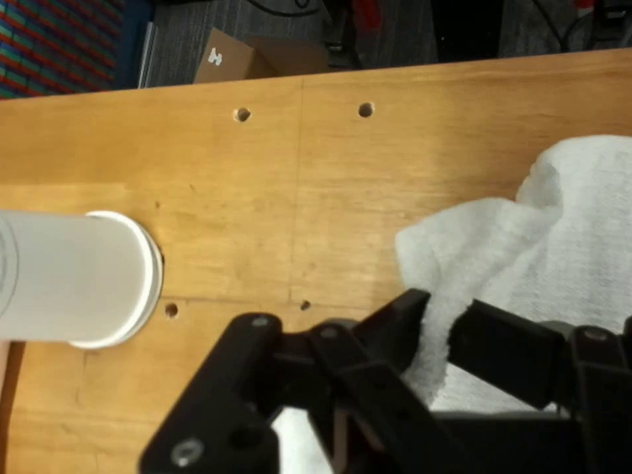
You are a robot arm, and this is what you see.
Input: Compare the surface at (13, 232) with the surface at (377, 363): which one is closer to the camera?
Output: The surface at (377, 363)
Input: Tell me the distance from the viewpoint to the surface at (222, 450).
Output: Approx. 8.5 cm
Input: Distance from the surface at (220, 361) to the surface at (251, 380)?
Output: Approx. 1.0 cm
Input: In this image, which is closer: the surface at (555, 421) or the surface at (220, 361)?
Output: The surface at (555, 421)
